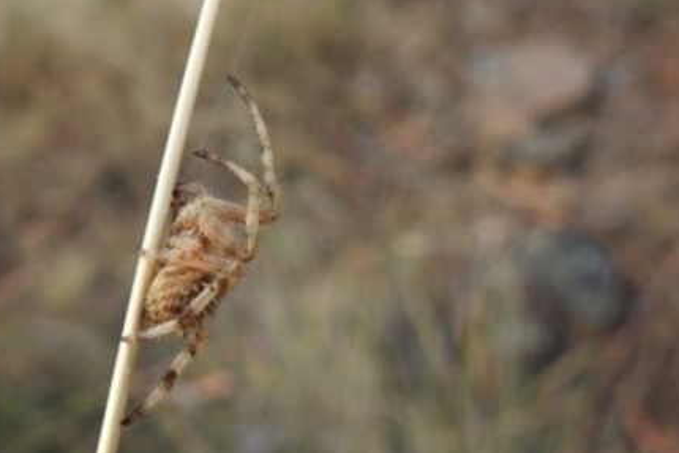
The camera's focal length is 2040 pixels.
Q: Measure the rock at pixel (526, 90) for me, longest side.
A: About 0.5 ft
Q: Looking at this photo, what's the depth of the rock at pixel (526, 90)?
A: About 6.9 ft
